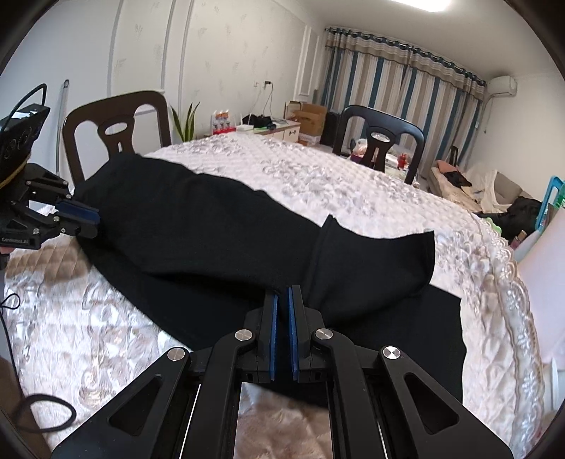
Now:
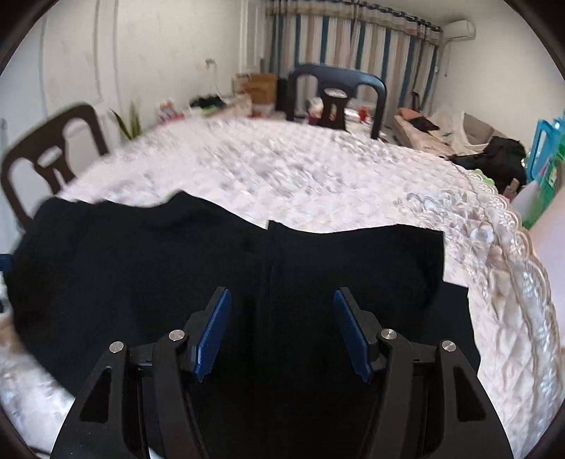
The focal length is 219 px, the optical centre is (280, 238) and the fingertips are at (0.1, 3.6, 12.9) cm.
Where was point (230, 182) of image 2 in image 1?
[289, 191]
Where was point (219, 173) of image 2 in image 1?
[280, 183]
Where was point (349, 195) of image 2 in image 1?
[378, 220]
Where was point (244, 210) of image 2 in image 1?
[301, 213]
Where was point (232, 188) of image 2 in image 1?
[291, 196]
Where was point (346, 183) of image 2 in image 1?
[378, 211]
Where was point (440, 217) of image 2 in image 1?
[448, 250]
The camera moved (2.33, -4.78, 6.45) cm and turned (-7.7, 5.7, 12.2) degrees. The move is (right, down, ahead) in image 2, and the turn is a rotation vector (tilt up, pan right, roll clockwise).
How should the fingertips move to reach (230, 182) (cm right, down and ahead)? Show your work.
In image 1: (289, 191)
Lens distortion: too large to triangulate
Depth by eye ≈ 27.0 cm
Right of the camera ≈ -6.5 cm
Down from the camera ≈ -7.2 cm
Offset = (right, down, depth) − fingertips = (-6.5, -7.2, 27.0) − (0.1, 3.6, 12.9) = (-6.6, -10.8, 14.1) cm
Is that point where the fingertips would close? no
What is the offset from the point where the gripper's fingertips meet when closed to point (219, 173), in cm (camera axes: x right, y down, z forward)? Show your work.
In image 1: (280, 183)
Lens distortion: too large to triangulate
Depth by eye ≈ 28.5 cm
Right of the camera ≈ -8.4 cm
Down from the camera ≈ -8.9 cm
Offset = (right, down, depth) − fingertips = (-8.4, -8.9, 28.5) − (0.1, 3.6, 12.9) = (-8.5, -12.5, 15.6) cm
Is that point where the fingertips would close? no
